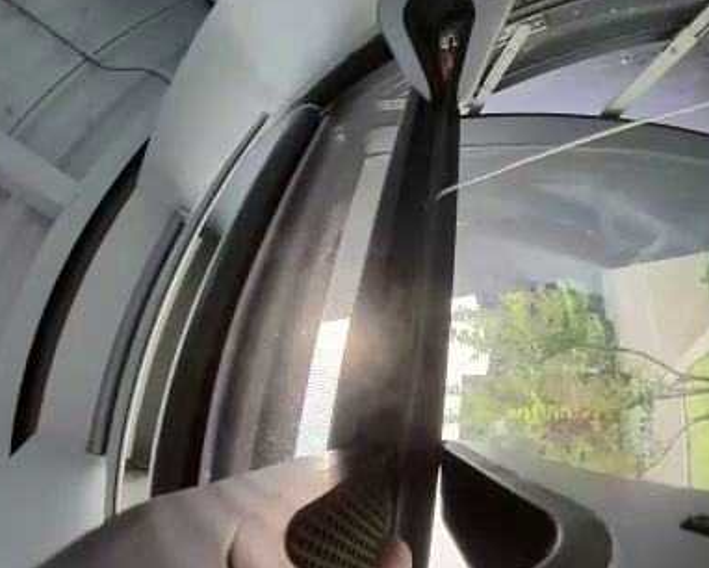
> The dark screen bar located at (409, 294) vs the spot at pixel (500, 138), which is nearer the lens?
The dark screen bar located at (409, 294)
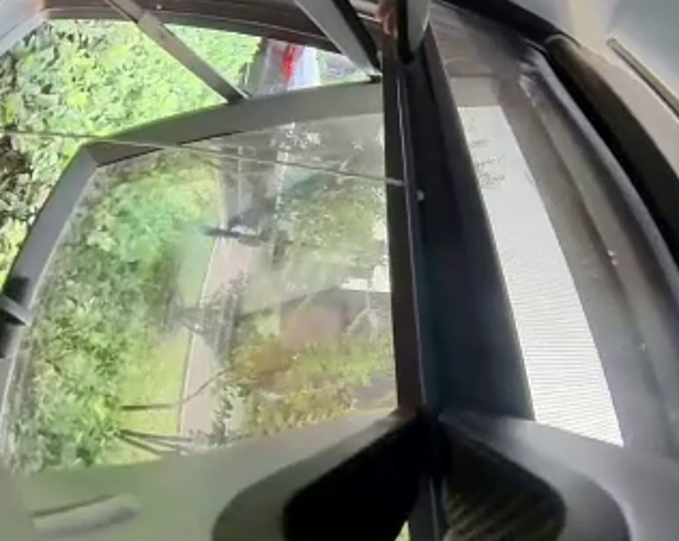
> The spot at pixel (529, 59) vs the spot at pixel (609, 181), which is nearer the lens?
The spot at pixel (609, 181)
